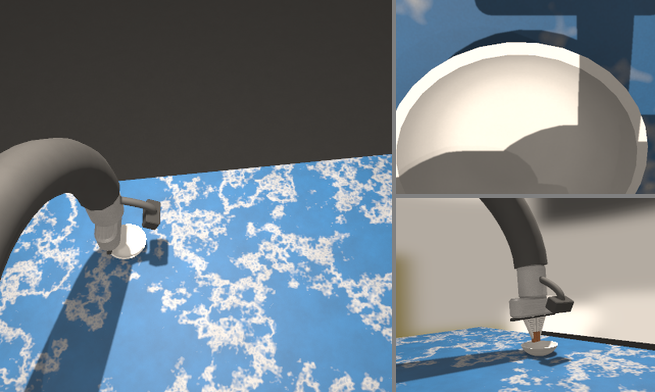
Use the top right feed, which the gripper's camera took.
line length the bowl seen at 518,144 to the point at 567,1 = 0.048m
the point at 574,75 depth estimate = 0.081m
depth reading for the point at 522,33 = 0.090m
the bowl seen at 518,144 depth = 0.100m
the point at 647,39 observed depth = 0.094m
viewer distance to the point at 533,109 = 0.095m
the point at 403,37 camera depth = 0.088m
